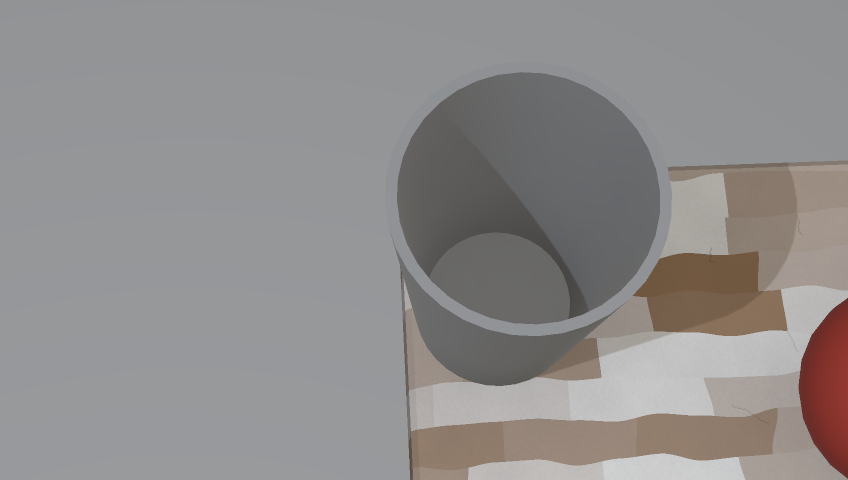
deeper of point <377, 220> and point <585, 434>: point <377, 220>
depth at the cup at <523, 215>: 0.573 meters
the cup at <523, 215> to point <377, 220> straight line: 0.971 meters
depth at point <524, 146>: 0.528 meters
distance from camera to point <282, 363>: 1.506 meters
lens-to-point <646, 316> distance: 0.587 meters
